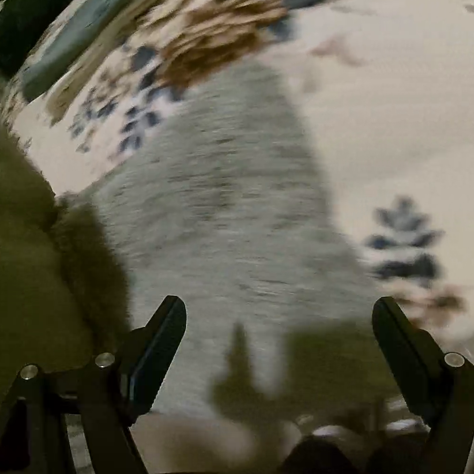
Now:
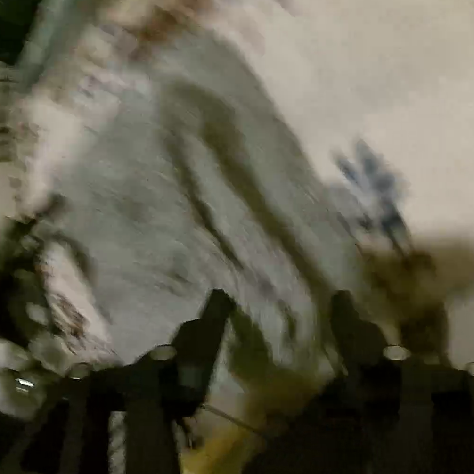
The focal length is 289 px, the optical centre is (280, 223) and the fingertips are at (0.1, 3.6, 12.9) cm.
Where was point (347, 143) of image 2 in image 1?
[388, 193]
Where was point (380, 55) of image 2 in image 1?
[421, 117]
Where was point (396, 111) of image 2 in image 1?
[431, 167]
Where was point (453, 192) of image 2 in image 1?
out of view
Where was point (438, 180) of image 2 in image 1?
[466, 227]
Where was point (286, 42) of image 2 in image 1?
[335, 96]
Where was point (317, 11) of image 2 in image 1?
[368, 70]
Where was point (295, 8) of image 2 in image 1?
[347, 65]
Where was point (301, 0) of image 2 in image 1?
[353, 58]
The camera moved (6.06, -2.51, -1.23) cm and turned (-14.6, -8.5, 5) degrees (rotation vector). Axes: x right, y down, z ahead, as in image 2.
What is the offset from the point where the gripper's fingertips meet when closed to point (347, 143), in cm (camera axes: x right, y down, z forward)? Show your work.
In image 1: (388, 193)
Lens distortion: small
Corrected for the turn = (388, 193) rotated by (14.6, 8.5, -5) degrees = (443, 96)
Parallax in x = 443 - 347 = 96 px
Pixels from centre = 443 - 280 = 163 px
Depth = (focal length · move right - pixels from centre · move ahead) / parallax = (289 · 6.06 - 163 · (-1.23)) / 96 = (1751.34 - (-200.49)) / 96 = 1951.83 / 96 = 20.3 cm
Right of the camera ≈ 5.0 cm
Down from the camera ≈ -5.9 cm
From the fingertips = (right, down, depth) - fingertips = (5.0, -5.9, 20.3) - (0.1, 3.6, 12.9) = (4.9, -9.5, 7.4) cm
Between the fingers? no
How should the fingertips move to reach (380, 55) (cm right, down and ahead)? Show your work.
In image 1: (421, 117)
Lens distortion: too large to triangulate
Estimated depth ≈ 16.6 cm
Right of the camera ≈ 6.9 cm
Down from the camera ≈ -11.6 cm
From the fingertips = (right, down, depth) - fingertips = (6.9, -11.6, 16.6) - (0.1, 3.6, 12.9) = (6.8, -15.2, 3.7) cm
Between the fingers? no
